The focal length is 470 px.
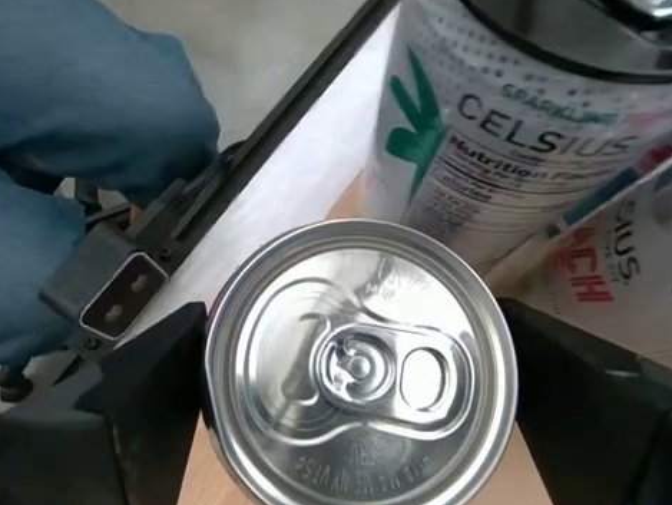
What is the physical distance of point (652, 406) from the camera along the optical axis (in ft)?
0.213

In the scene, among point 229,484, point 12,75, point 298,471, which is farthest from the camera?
point 12,75

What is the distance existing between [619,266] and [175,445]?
0.110 metres

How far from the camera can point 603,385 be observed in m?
0.073

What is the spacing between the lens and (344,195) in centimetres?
27.4

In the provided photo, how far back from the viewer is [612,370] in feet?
0.242

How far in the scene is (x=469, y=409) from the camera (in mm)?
85

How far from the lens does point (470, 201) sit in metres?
0.102

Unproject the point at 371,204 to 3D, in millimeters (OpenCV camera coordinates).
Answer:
(11, -15, 146)

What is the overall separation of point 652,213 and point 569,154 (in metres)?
0.045

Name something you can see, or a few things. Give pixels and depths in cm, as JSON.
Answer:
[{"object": "silver-topped can", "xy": [361, 370], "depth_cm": 8.6}]

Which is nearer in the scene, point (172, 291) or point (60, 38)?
point (172, 291)

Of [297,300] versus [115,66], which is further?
[115,66]

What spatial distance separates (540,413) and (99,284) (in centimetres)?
18.0

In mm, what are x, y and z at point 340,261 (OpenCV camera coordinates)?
(1, 2, 92)

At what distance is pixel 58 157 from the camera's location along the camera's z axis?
16.99 inches

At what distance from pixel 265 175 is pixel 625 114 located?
0.745ft

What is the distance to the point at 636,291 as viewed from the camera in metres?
0.115
